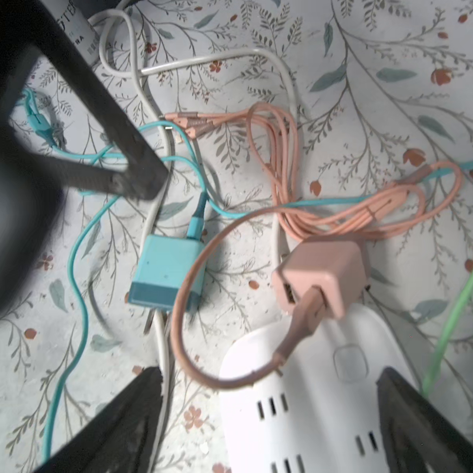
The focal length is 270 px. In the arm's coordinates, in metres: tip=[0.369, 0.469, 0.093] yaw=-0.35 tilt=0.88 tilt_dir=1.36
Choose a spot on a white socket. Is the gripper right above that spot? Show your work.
White socket: pixel (313, 401)
Going straight down, the gripper lands at: (268, 380)
Gap right in the picture ≈ 0.015 m
Gap up in the picture ≈ -0.013 m
Picture right, in the arm's axes = (cos(yaw), sin(yaw)) = (cos(-0.35), sin(-0.35)) = (0.939, -0.343)
Picture up, in the arm's axes = (-sin(yaw), cos(yaw)) = (0.343, 0.939)
Move = gap right · picture right + gap up · picture up = 0.015 · (0.939, -0.343) + (-0.013) · (0.343, 0.939) = (0.010, -0.017) m
Target = tip + move = (0.369, 0.469) + (0.010, -0.017) = (0.379, 0.452) m
Distance to move = √(0.010² + (-0.017)²) = 0.01972 m
Lined up (within 0.02 m)? 0.01972 < 0.02, so yes
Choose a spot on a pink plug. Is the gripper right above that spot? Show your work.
Pink plug: pixel (323, 274)
Going straight down, the gripper lands at: (268, 380)
Gap right in the picture ≈ 0.024 m
Gap up in the picture ≈ 0.041 m
Picture right, in the arm's axes = (cos(yaw), sin(yaw)) = (cos(-0.35), sin(-0.35)) = (0.939, -0.343)
Picture up, in the arm's axes = (-sin(yaw), cos(yaw)) = (0.343, 0.939)
Move = gap right · picture right + gap up · picture up = 0.024 · (0.939, -0.343) + 0.041 · (0.343, 0.939) = (0.037, 0.030) m
Target = tip + move = (0.369, 0.469) + (0.037, 0.030) = (0.406, 0.499) m
Distance to move = √(0.037² + 0.030²) = 0.048 m
Lined up (within 0.02 m)? 0.048 ≥ 0.02, so no
